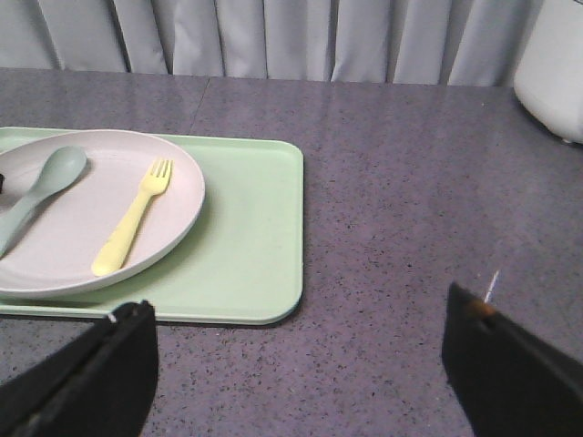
Operator: Please estimate the fingertips' distance from the plate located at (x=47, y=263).
Robot: 32.7 cm
Operator: Distance of the light-green tray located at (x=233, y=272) from the gripper fingertips?
Robot: 26.6 cm
